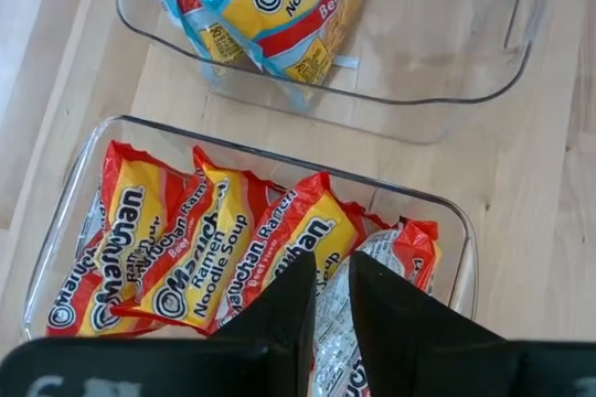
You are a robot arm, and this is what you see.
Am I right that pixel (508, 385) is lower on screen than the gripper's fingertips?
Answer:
Yes.
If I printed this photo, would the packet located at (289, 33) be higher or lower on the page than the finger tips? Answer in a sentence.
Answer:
The packet located at (289, 33) is higher in the photo.
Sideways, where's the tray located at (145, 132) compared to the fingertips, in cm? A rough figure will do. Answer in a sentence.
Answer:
Measured left/right from the fingertips, the tray located at (145, 132) sits 15 cm left.
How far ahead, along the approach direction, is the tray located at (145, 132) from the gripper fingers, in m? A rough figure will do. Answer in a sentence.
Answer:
The along-axis distance from the fingertips to the tray located at (145, 132) works out to 0.24 m.
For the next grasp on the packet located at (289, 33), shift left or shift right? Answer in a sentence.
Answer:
Measured against the claw, the packet located at (289, 33) lies left.
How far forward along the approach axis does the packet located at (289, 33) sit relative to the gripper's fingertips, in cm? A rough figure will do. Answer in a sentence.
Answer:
The packet located at (289, 33) lies ahead of the gripper tips, along the gripper axis, by 17 cm.
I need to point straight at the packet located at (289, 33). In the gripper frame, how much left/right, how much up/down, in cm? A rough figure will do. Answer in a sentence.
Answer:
The alignment correction needed for the packet located at (289, 33) in the gripper's frame is 2 cm left and 8 cm up.
